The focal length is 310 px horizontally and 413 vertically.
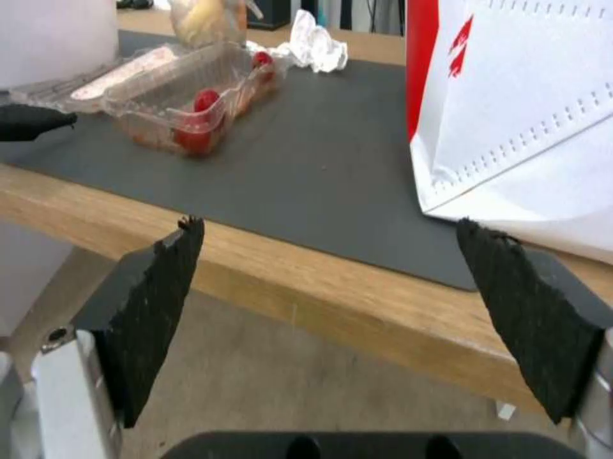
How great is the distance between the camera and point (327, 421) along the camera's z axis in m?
0.980

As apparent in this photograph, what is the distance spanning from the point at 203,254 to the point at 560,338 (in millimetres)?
161

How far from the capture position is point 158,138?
24.9 cm

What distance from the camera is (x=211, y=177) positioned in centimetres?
22.8

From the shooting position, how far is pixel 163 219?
0.642 ft

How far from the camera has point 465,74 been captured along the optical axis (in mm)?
172

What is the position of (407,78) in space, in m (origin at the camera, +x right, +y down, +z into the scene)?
(0.075, -0.085, 0.234)

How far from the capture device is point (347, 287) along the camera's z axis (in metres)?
0.166

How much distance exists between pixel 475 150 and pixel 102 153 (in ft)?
0.878

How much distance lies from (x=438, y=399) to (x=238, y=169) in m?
1.050

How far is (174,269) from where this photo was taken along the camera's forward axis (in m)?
0.101

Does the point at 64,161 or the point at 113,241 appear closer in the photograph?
the point at 113,241

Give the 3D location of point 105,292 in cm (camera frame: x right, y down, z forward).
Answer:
(-5.3, 1.3, 8.1)

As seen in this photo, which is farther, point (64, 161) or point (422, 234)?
point (64, 161)

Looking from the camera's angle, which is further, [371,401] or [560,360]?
[371,401]

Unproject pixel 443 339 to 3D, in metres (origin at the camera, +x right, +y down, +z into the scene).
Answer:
(0.065, 0.040, 0.148)

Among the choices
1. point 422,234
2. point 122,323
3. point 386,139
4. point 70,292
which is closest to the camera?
point 122,323

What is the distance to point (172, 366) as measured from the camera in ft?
3.536

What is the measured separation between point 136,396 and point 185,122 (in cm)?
18.3

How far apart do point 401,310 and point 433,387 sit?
1.053 meters

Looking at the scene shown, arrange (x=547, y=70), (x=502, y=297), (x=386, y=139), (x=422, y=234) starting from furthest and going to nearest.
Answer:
(x=386, y=139), (x=422, y=234), (x=547, y=70), (x=502, y=297)

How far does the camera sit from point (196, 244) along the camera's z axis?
11.9 centimetres

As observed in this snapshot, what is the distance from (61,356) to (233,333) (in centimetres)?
116.7
